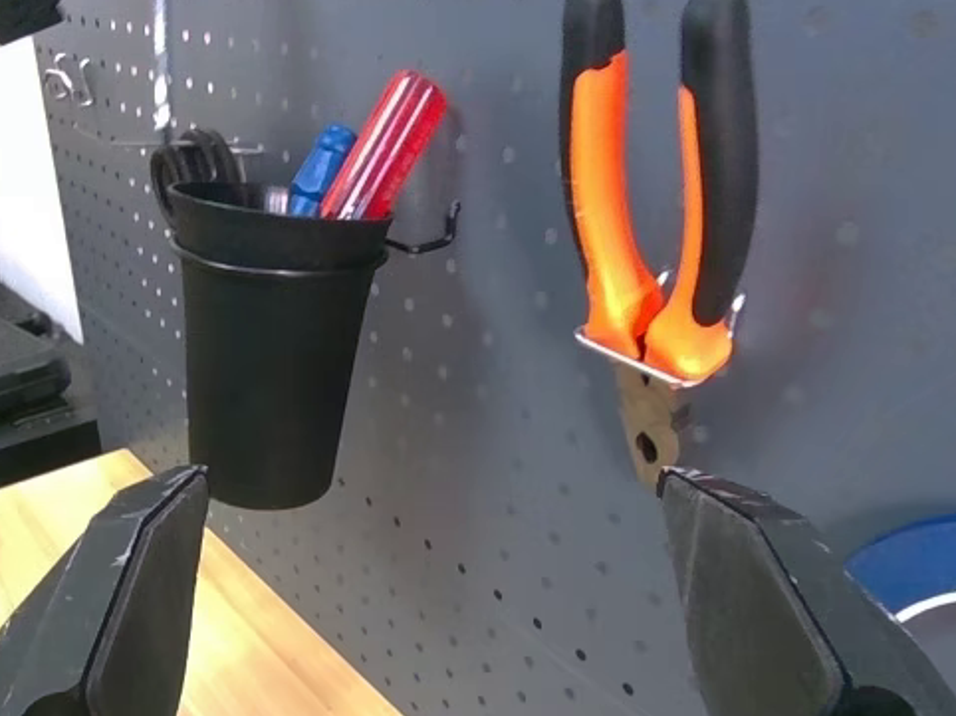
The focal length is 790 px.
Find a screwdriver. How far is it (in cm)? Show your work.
Position in the image: (407, 114)
Opposite edges: (359, 138), (411, 167)
Span in the image = √((411 - 359)² + (167 - 138)²) = 60 px
Physical span ≈ 2.3 cm
Depth = focal length × physical span / span in the image = 790 × 2.3 / 60 = 30.3 cm
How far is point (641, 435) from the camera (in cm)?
26.7
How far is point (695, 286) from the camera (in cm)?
20.8
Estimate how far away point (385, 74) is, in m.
0.328
